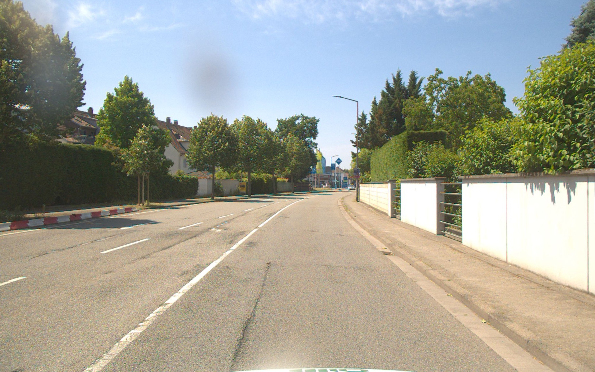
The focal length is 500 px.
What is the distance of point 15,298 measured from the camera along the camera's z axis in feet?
21.8

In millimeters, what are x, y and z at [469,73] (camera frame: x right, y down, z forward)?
(18103, -11358, 54240)

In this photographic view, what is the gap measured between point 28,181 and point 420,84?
4780cm

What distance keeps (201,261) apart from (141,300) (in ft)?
10.9

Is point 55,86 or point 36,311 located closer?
point 36,311

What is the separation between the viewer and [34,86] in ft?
61.0

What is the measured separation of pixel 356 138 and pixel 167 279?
56.5m

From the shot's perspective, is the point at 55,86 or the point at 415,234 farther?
the point at 55,86

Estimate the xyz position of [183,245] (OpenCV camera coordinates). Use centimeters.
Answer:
(-300, 149, 1262)

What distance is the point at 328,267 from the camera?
930cm

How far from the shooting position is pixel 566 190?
23.8ft

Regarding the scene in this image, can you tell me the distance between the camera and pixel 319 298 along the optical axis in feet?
22.5

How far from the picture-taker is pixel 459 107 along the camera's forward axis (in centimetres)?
5101

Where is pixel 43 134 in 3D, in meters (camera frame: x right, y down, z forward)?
(-10.26, -1.83, 19.83)

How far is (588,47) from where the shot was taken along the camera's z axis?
7.23 metres

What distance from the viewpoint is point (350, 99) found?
4394cm

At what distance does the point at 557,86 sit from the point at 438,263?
367cm

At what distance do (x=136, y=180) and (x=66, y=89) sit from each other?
62.3 ft

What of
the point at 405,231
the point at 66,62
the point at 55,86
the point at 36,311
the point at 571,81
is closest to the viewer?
the point at 36,311

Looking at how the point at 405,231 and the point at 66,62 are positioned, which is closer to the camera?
the point at 405,231

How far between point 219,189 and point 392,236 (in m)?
42.9

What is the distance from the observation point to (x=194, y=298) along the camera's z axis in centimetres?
666

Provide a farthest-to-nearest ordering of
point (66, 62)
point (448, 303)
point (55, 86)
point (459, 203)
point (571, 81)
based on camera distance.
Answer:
point (55, 86) > point (66, 62) > point (459, 203) > point (571, 81) > point (448, 303)
